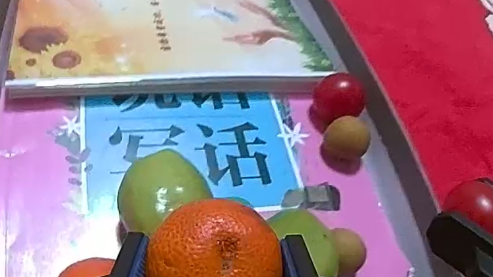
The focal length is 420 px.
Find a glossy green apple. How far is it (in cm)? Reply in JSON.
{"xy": [163, 189], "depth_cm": 16.5}
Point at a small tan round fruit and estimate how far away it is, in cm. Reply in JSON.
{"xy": [347, 137], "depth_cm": 22.9}
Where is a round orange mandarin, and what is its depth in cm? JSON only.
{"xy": [215, 265], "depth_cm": 10.0}
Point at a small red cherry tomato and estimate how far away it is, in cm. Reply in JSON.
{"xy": [339, 96], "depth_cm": 23.9}
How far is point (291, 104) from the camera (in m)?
0.259
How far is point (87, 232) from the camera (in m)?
0.180
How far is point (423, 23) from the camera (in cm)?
34.9
